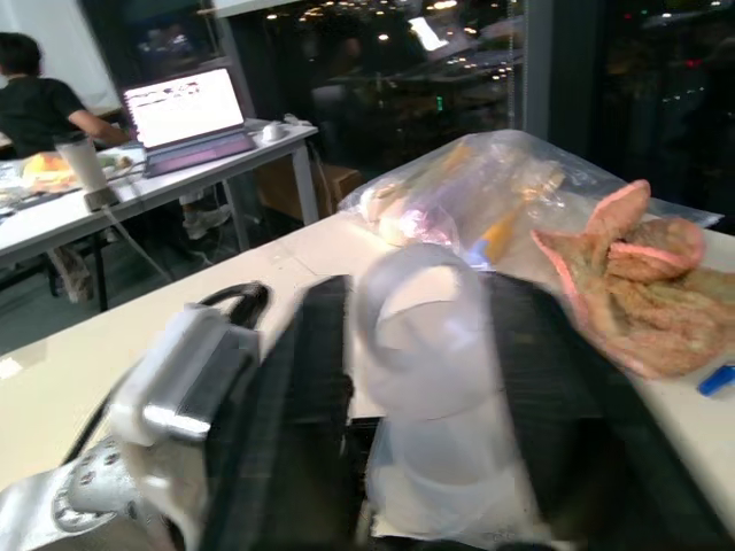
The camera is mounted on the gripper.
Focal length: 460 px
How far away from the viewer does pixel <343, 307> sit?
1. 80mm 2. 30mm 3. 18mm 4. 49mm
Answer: 1.
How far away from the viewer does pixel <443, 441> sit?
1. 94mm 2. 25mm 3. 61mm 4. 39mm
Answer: 1.
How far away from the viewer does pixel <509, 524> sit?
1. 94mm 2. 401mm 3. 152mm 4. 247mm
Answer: 1.
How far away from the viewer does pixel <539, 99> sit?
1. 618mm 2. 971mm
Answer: 2.
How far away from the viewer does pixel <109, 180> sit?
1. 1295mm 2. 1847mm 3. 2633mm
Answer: 1.
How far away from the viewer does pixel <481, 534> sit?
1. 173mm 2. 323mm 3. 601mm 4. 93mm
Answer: 4.
